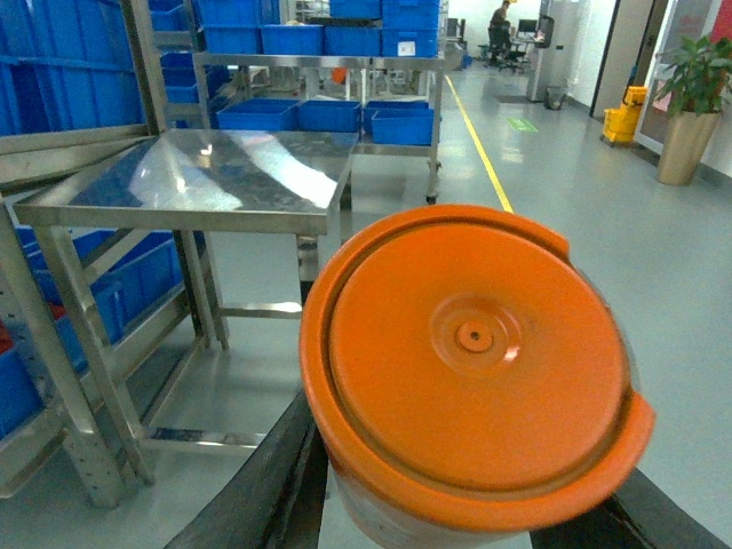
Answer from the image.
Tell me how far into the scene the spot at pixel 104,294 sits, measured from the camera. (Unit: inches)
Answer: Roughly 45.6in.
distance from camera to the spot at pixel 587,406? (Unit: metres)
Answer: It's roughly 0.064m from the lens.
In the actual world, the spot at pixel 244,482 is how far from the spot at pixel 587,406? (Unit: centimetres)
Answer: I'd say 5.0cm.
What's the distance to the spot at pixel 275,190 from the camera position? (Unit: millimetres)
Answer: I'd say 868mm.
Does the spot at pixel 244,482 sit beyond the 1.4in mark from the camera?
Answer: Yes
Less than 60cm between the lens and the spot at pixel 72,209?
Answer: No
